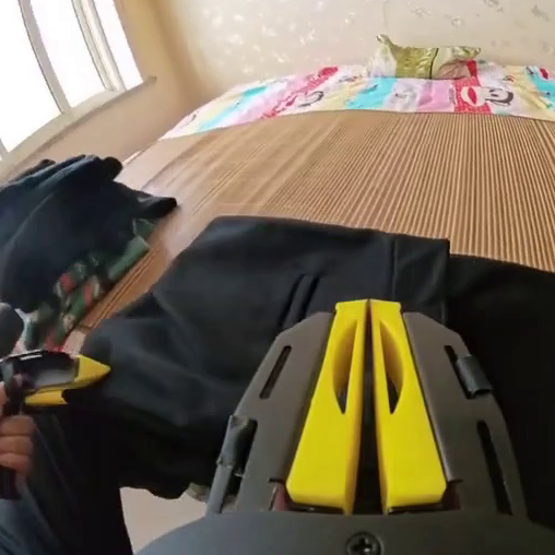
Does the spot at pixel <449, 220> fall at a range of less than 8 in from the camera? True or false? false
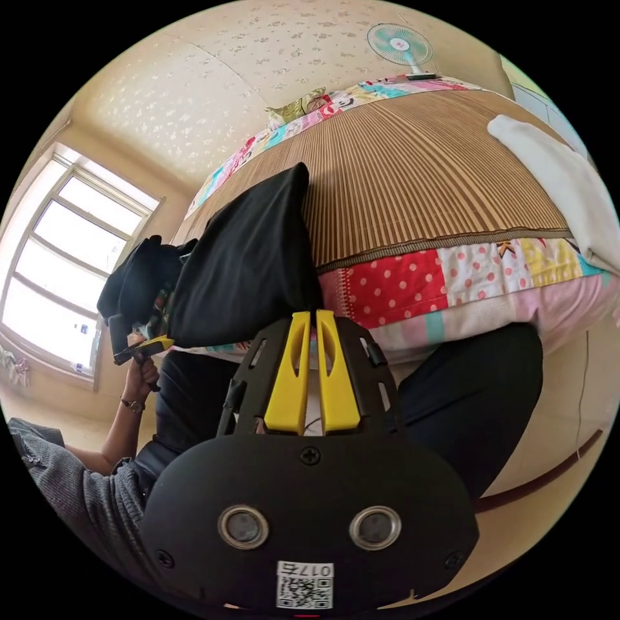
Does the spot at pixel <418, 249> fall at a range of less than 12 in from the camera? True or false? true
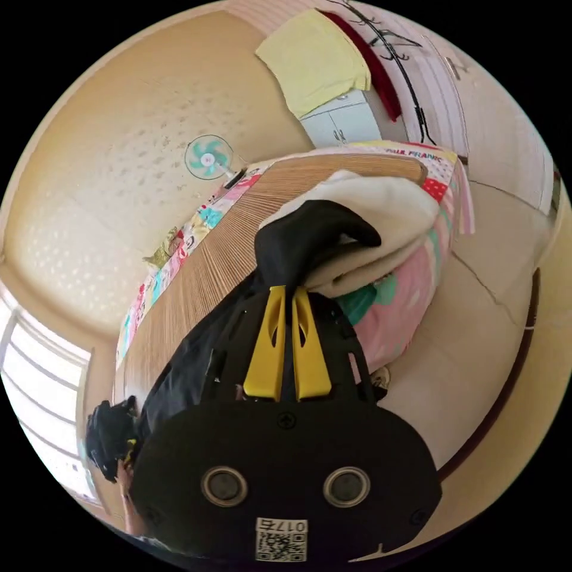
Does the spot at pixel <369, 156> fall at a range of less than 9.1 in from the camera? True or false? false
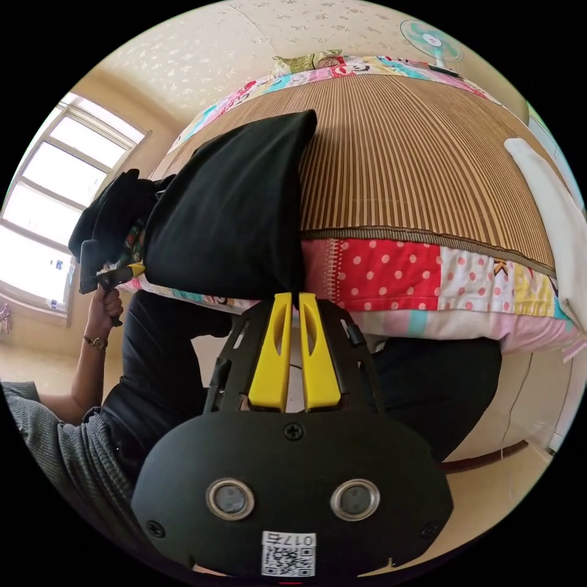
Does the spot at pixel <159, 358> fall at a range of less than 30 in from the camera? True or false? true
